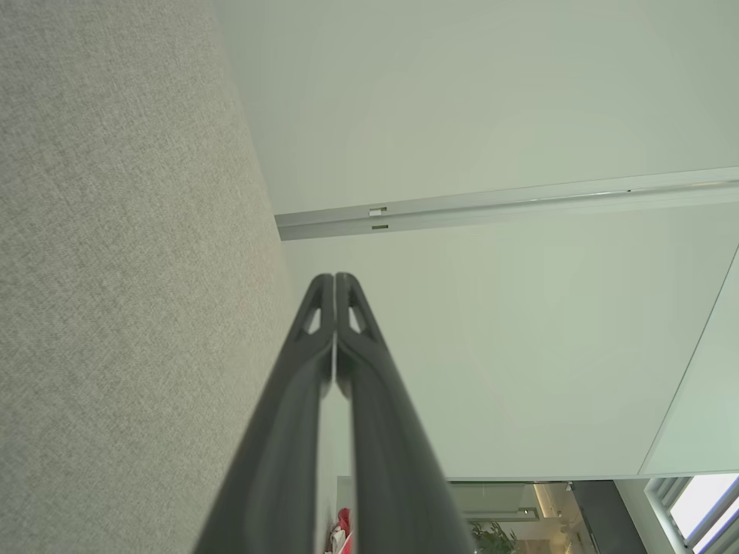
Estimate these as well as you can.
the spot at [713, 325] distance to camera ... 858 mm.
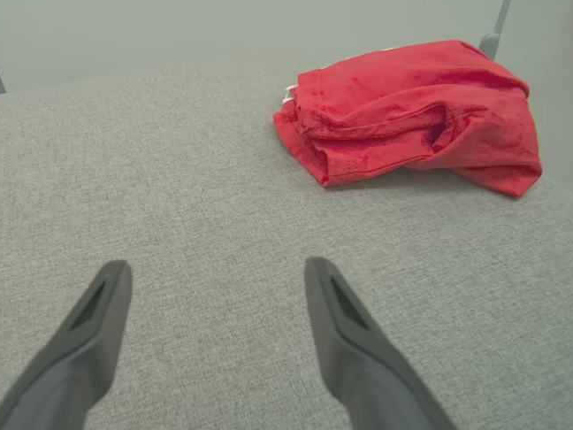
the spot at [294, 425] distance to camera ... 173 mm.
